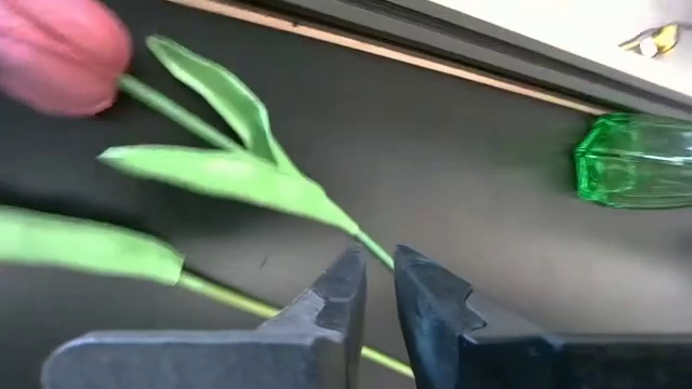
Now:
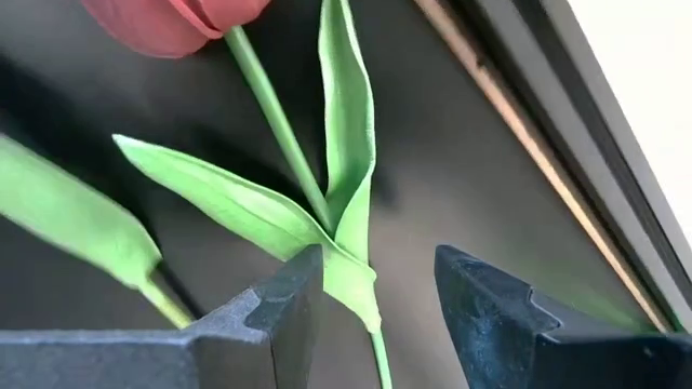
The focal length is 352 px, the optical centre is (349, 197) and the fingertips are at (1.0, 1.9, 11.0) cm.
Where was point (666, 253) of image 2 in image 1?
[547, 62]
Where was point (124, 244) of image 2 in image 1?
[157, 255]
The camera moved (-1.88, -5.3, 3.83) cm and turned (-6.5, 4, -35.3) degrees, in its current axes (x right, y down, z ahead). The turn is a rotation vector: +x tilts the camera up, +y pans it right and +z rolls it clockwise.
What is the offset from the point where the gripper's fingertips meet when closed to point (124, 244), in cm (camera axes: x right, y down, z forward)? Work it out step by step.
Match in image 1: (157, 255)
Lens distortion: small
With the camera's turn undone = (157, 255) rotated by (6.5, -4, 35.3) degrees = (138, 84)
Disparity in y = 84 − 244 = -160 px
Pixels from centre = 84 − 197 = -113 px
Depth = (focal length × move down − pixels from centre × move ahead) ÷ disparity = (352 × (-5.3) − (-113) × 3.83) ÷ (-160) = (-1865.6 − (-432.79)) ÷ (-160) = -1432.81 ÷ (-160) = 9.0 cm
Right of the camera = (x − centre x) × depth ÷ focal length = (124 − 349) × 9.0 ÷ 352 = -5.8 cm
Down from the camera = (y − centre y) × depth ÷ focal length = (244 − 197) × 9.0 ÷ 352 = 1.2 cm
Offset = (right, down, depth) − fingertips = (-5.8, 1.2, 9.0) − (1.0, 1.9, 11.0) = (-6.8, -0.7, -2.0) cm
Between the fingers? no
